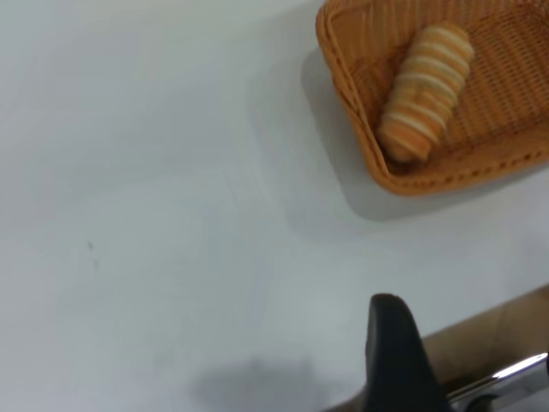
Question: Planning a pinch grasp: is the striped bread at <430, 81> narrower than the 9 centimetres finger gap? True or false?
Answer: true

Question: Could you tell me how long the striped bread at <430, 81> is in the real world? Tell me briefly.
Answer: Estimated 14 centimetres.

Question: Distance between the basket at <496, 136> and the striped bread at <430, 81> please
Tell me briefly.
Answer: I get 9 centimetres.

